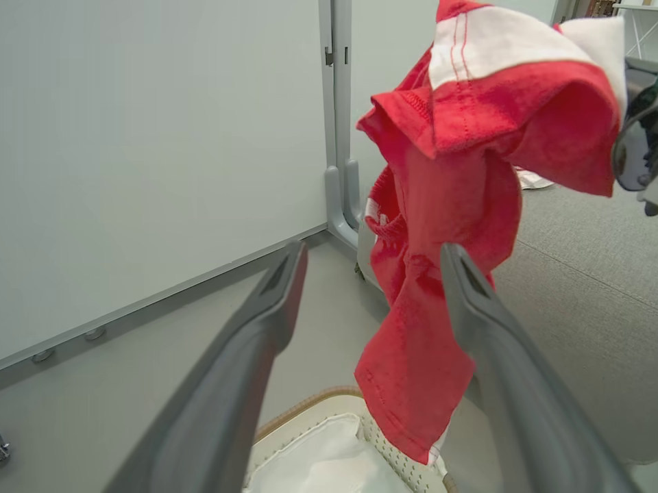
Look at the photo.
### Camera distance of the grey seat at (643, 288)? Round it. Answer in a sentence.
The camera is separated from the grey seat at (643, 288) by 13 in.

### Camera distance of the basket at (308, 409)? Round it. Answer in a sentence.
The camera is separated from the basket at (308, 409) by 18 in.

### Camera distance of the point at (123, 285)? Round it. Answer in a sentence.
The camera is separated from the point at (123, 285) by 27 in.

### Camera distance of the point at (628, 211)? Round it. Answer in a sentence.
The camera is separated from the point at (628, 211) by 16 in.

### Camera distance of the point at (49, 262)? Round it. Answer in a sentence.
The camera is separated from the point at (49, 262) by 24 in.

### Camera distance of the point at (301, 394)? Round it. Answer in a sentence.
The camera is separated from the point at (301, 394) by 24 in.

